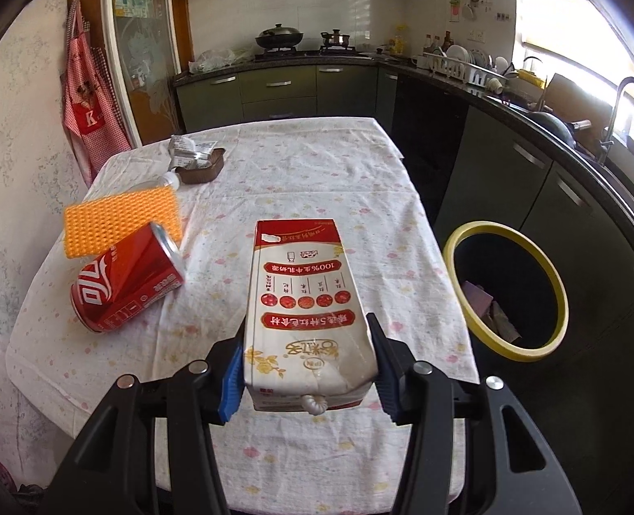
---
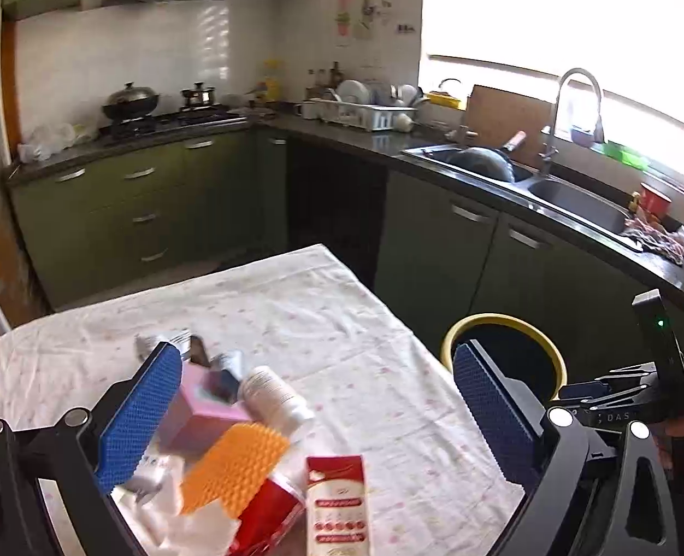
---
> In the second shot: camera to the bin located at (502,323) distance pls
57.5 cm.
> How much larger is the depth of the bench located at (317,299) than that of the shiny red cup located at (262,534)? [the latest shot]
32.9 cm.
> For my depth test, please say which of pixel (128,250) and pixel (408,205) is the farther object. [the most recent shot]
Pixel (128,250).
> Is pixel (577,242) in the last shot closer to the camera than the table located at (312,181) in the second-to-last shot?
Nope.
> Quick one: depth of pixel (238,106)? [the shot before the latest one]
130.6 cm.
